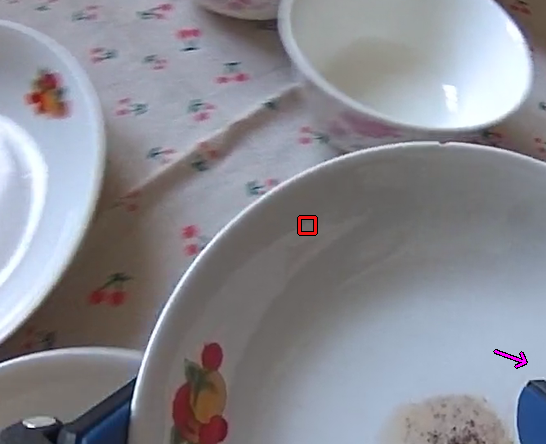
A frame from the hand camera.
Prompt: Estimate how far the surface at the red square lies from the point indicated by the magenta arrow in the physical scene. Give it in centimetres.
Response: 7.3 centimeters.

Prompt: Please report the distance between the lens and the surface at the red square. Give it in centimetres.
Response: 15.3 centimeters.

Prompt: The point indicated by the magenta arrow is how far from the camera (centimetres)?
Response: 15.8 centimeters.

